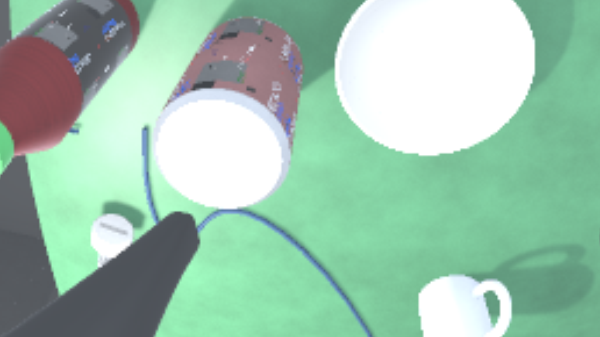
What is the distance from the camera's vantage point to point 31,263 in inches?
56.97

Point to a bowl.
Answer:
[433,63]

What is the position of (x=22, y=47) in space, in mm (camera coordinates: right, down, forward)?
(-144, -60, 232)

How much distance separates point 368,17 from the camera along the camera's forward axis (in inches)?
12.13

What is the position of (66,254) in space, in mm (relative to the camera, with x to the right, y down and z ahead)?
(-236, 81, 475)

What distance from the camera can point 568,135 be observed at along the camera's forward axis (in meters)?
0.364

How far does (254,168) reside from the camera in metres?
0.264

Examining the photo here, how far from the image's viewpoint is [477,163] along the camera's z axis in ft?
1.266

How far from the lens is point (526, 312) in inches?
19.49

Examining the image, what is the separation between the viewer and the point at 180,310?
51.2 cm

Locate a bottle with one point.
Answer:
[45,80]

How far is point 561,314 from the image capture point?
0.498 metres

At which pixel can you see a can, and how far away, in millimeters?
[231,117], 247 millimeters
